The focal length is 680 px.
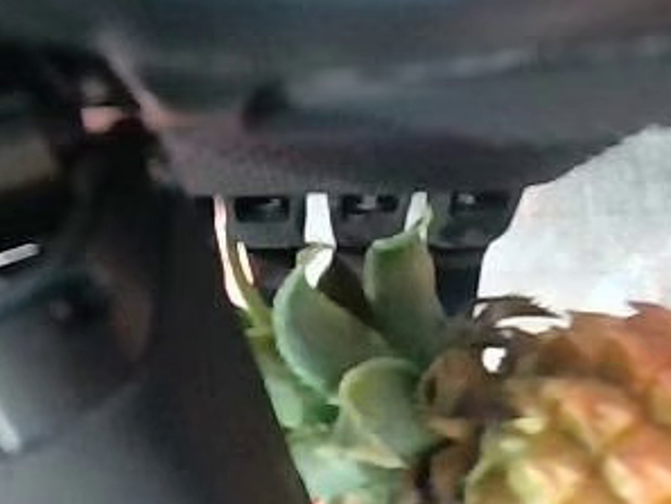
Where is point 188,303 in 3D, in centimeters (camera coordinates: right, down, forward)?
(-1.5, 0.5, 6.6)

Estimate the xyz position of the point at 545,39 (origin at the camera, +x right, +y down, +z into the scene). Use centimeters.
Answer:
(1.5, -1.5, 5.5)

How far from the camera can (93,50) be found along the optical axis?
0.055m

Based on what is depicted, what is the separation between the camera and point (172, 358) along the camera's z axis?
0.205 ft

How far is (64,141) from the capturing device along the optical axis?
5.7cm

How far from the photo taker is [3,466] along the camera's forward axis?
0.181ft

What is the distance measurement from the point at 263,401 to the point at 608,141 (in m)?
0.045

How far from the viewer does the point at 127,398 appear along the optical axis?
0.190ft

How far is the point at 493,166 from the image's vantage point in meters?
0.073

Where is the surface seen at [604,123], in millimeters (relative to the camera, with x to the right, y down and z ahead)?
(23, -11, 65)

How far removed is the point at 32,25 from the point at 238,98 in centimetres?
1.6

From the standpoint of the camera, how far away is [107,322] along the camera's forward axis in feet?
0.187

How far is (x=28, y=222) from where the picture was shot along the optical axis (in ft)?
0.189

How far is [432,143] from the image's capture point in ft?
0.217

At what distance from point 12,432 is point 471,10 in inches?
1.91

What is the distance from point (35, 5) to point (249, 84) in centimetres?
1.6

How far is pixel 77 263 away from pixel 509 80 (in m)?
0.038
